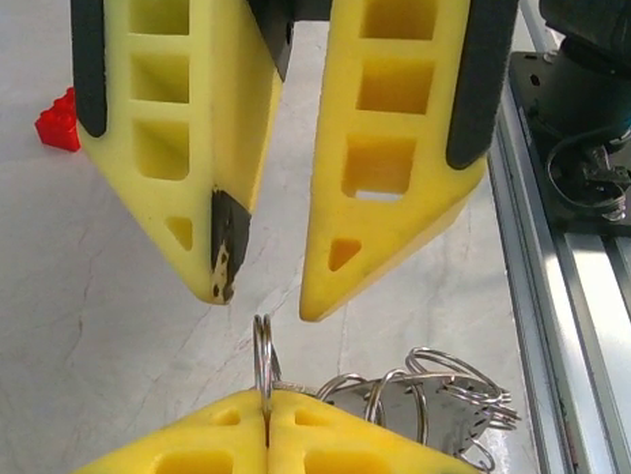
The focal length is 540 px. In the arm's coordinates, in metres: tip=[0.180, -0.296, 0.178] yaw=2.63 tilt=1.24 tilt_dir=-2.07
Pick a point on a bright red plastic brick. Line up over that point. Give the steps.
Bright red plastic brick: at (56, 124)
Going straight down, the gripper lands: below the picture
Error right in the picture ≈ -0.159 m
Error up in the picture ≈ 0.283 m
Picture right, in the arm's axes = (cos(yaw), sin(yaw)) = (cos(2.63), sin(2.63)) = (-0.872, 0.490)
Picture up, in the arm's axes = (-sin(yaw), cos(yaw)) = (-0.490, -0.872)
Move = error right * picture right + error up * picture up = -0.159 * (-0.872, 0.490) + 0.283 * (-0.490, -0.872) = (0.000, -0.325) m
Goal = tip + move = (0.180, -0.296) + (0.000, -0.325) = (0.180, -0.621) m
Distance to move = sqrt(0.000^2 + (-0.325)^2) = 0.325 m
Lined up already (within 0.02 m)? 0.325 >= 0.02, so no
